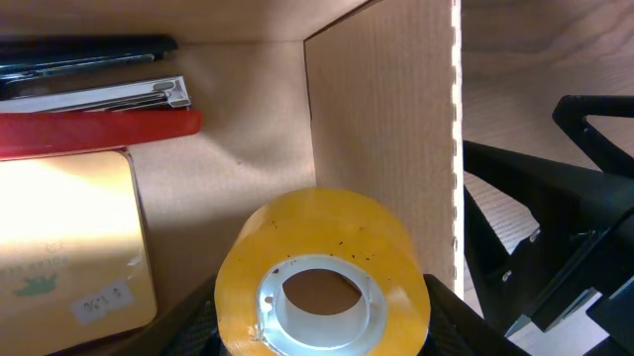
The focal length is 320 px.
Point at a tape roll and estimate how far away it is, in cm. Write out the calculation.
Position in the image: (322, 228)
Edge pixels: (219, 272), (420, 271)
Size in pixels = √((420 - 219)² + (272 - 271)²) = 201 px
Real size ≈ 4.7 cm
Depth = focal length × real size / size in pixels = 320 × 4.7 / 201 = 7.5 cm
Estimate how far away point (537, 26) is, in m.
0.247
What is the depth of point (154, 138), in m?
0.130
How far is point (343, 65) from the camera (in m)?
0.140
